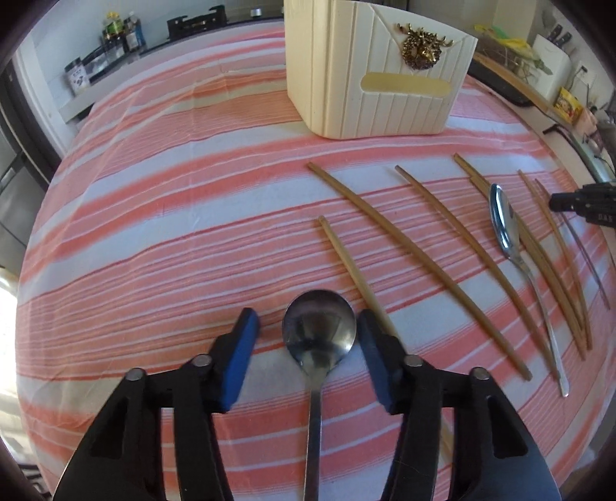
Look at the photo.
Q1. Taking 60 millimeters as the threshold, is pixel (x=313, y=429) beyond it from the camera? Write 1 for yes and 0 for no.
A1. 1

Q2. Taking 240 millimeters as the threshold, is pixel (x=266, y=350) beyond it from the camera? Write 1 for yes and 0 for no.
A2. 0

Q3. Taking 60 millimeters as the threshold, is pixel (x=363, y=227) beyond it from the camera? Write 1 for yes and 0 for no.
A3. 1

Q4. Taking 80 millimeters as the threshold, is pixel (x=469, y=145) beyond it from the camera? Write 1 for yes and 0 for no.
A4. 1

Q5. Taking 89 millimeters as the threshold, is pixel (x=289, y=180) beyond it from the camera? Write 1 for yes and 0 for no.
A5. 1

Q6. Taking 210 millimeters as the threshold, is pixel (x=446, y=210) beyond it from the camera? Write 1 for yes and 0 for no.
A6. 0

